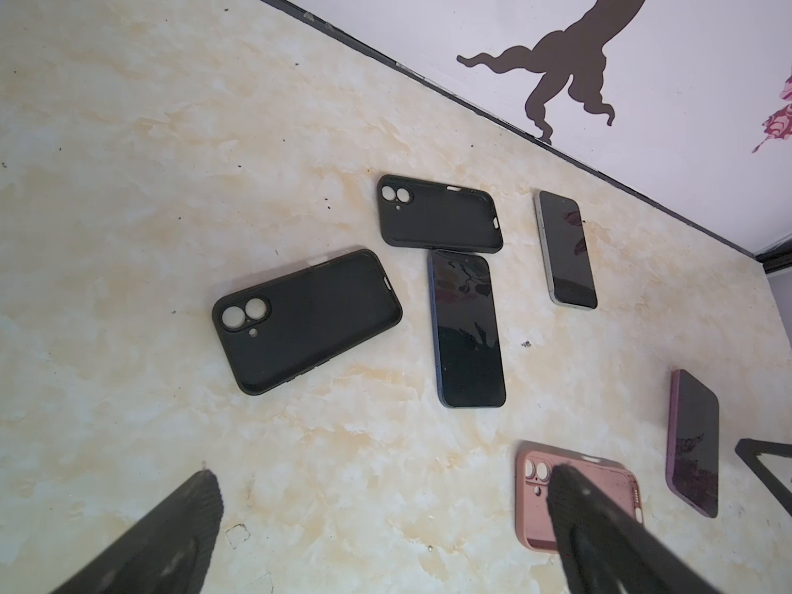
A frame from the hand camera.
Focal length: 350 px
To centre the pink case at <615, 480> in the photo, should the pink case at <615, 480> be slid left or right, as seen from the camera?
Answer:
Left
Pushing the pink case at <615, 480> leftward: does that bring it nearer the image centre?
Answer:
Yes
